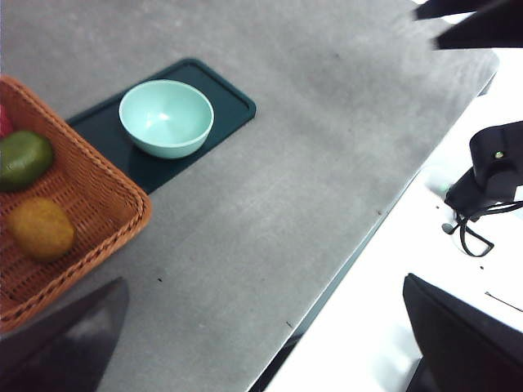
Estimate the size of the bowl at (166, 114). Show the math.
Physical size ≈ 12.0 cm
Edge pixels: (120, 119), (213, 119)
Size in pixels = 213 - 120 = 93 px
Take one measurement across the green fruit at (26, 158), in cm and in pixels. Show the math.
Physical size ≈ 6.6 cm
Edge pixels: (26, 130), (26, 187)
Size in pixels = 187 - 130 = 57 px
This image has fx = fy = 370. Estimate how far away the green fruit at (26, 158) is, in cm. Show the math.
Depth = focal length × physical size / size in pixels = 370 × 6.6 / 57 = 42.8 cm
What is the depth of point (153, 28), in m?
0.673
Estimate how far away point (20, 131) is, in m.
0.430
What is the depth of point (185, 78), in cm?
61.5
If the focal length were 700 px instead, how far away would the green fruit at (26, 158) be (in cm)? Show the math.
Depth = focal length × physical size / size in pixels = 700 × 6.6 / 57 = 81.1 cm
